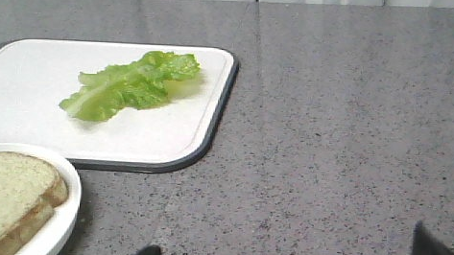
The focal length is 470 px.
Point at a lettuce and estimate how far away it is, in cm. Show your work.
Location: (139, 83)
Edge pixels: (61, 108), (198, 65)
Apparent size = sqrt((198 - 61)**2 + (108 - 65)**2) = 144 px
True size ~ 15.0 cm
Distance from the camera = focal length * true size / apparent size = 470 * 15.0 / 144 = 49.0 cm
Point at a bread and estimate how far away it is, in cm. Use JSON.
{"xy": [19, 187], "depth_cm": 38.1}
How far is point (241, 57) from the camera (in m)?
0.617
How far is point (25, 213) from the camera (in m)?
0.358
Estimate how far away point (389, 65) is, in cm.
59.7
